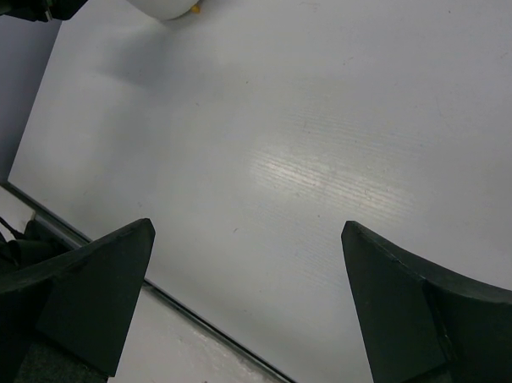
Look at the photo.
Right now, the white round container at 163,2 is 401 millimetres from the gripper tips.
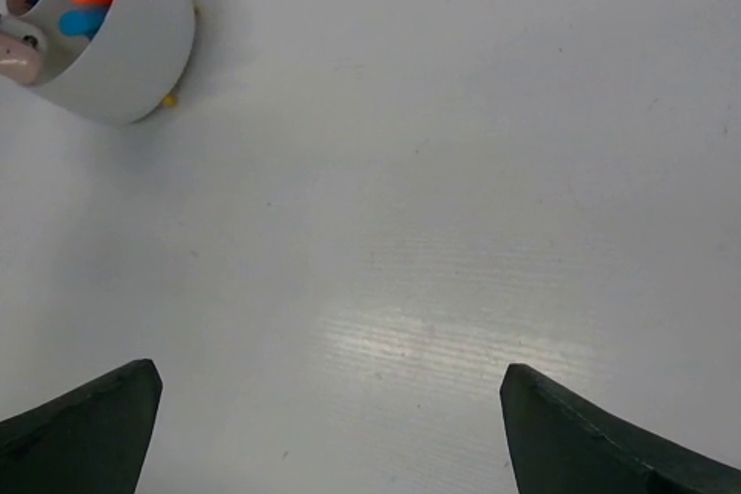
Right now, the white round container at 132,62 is 403 millimetres from the gripper tips.
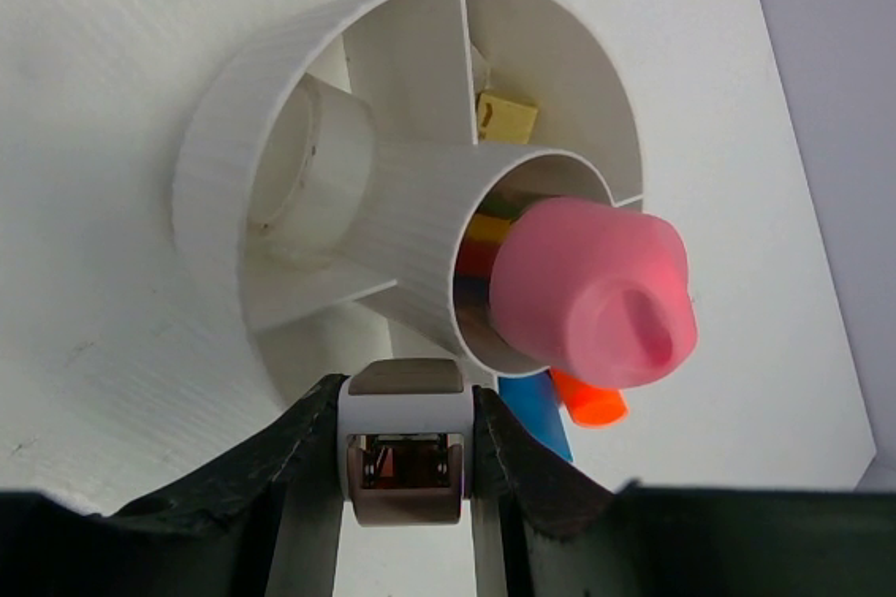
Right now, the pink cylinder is 49 millimetres from the gripper tips.
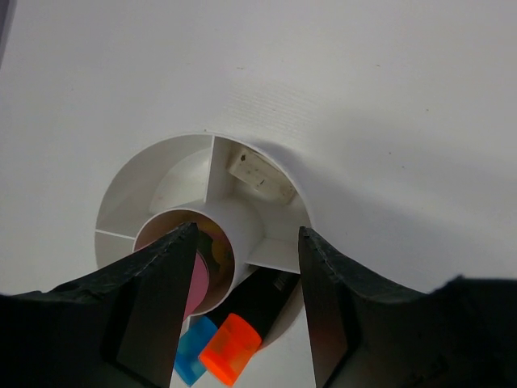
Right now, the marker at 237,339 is 81 millimetres from the gripper tips.
